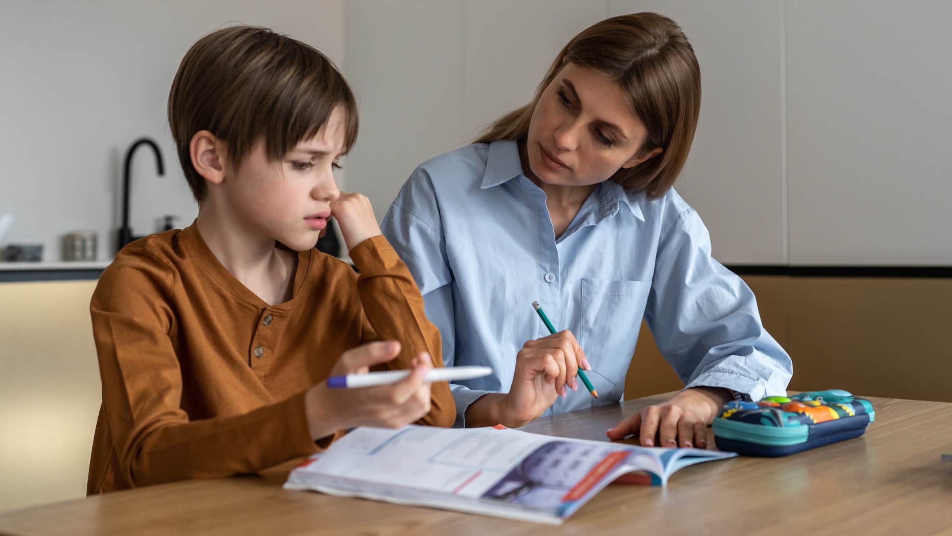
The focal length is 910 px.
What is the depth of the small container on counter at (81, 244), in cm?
292.8
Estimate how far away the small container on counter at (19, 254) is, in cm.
275.8
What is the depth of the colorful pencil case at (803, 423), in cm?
99.4
